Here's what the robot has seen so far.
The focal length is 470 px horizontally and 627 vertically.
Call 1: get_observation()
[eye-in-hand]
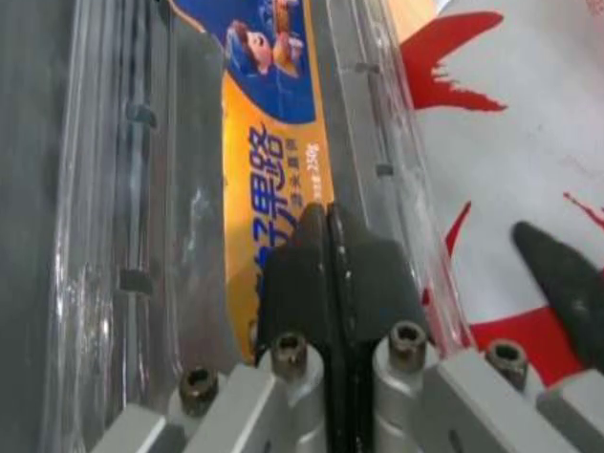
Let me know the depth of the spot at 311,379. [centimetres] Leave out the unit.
9.5
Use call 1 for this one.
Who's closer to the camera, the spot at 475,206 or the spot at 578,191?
spot at 578,191
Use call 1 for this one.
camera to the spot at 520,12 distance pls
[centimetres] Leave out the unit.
28.1
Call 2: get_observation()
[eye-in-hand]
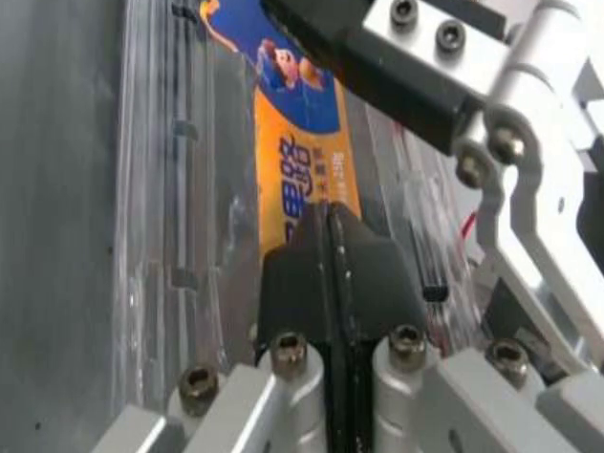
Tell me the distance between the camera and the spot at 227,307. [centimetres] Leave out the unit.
15.2
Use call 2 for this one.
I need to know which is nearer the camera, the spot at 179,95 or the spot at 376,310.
spot at 376,310
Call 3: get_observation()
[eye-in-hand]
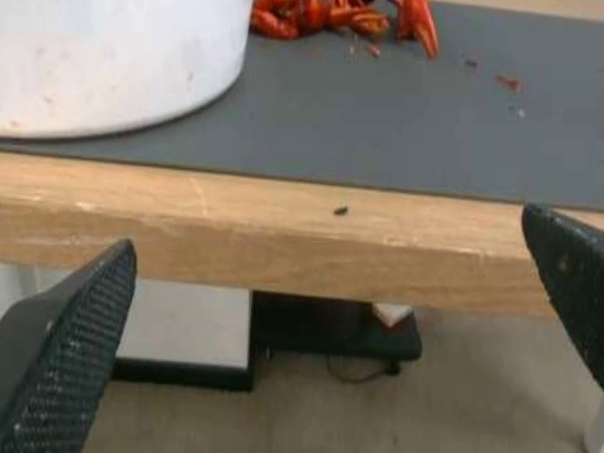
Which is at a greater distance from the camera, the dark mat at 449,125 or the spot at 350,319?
spot at 350,319
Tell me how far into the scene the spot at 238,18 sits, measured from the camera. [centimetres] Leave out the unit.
22.5
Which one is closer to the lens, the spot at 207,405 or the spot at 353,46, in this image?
spot at 353,46
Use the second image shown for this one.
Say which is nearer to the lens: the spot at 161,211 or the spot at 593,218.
spot at 593,218
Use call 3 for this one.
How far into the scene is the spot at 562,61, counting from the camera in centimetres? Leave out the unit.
38.2
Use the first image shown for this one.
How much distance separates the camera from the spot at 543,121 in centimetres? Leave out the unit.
23.5
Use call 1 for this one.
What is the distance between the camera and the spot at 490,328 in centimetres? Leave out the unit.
21.7
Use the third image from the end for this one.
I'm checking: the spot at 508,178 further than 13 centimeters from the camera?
yes
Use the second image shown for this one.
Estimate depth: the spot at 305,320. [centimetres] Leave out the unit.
10.8
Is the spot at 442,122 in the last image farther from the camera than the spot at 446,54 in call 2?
yes
